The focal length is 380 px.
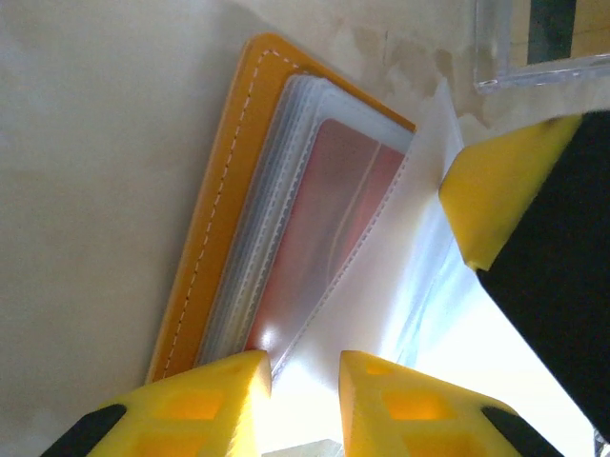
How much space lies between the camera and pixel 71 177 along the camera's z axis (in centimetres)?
6.8

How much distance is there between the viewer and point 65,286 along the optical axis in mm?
72

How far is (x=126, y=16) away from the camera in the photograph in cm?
6.7

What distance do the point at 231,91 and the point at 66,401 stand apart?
0.07 m

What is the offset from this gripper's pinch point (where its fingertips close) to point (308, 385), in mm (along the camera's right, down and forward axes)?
(2, 12, 19)

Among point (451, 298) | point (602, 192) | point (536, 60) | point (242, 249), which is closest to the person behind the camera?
point (602, 192)

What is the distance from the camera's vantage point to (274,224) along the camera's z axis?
87 millimetres

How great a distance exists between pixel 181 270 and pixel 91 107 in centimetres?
3.6

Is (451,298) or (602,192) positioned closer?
(602,192)

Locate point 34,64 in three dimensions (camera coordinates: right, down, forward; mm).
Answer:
(-44, -28, 61)

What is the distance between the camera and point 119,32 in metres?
0.07

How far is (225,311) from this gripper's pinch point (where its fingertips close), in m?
0.02

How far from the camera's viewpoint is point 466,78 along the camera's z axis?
0.432 feet

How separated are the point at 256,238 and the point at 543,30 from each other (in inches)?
4.65

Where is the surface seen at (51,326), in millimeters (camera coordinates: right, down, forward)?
(-48, 18, 72)

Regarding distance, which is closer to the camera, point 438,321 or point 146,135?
point 146,135

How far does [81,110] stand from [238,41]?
1.40 inches

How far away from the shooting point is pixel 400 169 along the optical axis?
0.11 m

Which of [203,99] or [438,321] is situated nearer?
[203,99]

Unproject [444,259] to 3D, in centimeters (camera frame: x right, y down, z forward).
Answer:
(5.4, 1.0, 14.0)

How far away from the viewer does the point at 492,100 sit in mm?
145

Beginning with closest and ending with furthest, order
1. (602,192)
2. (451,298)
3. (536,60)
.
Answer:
(602,192), (536,60), (451,298)

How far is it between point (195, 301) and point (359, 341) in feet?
0.20

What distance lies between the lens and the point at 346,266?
108 millimetres

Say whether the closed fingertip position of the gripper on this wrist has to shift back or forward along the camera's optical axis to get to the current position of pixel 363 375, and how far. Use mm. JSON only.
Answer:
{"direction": "back", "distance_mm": 18}

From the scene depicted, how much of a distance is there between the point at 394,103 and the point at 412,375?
0.08 metres

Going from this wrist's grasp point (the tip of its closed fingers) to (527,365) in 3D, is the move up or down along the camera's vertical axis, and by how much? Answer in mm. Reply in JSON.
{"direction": "down", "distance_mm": 53}
